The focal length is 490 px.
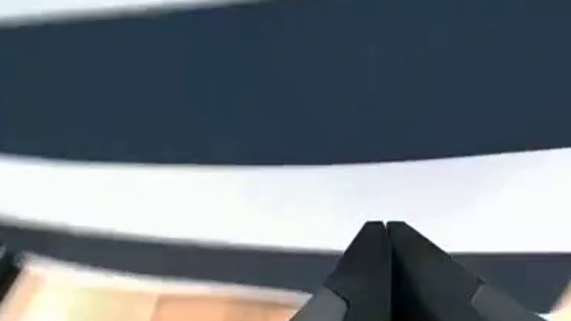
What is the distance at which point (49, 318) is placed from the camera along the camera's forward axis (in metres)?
0.315

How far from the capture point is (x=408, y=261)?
0.270 ft

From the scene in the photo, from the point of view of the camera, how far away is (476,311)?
0.208 ft

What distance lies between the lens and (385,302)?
0.069m

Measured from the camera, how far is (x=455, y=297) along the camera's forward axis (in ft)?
0.223

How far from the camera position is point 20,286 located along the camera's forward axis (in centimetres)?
33.8
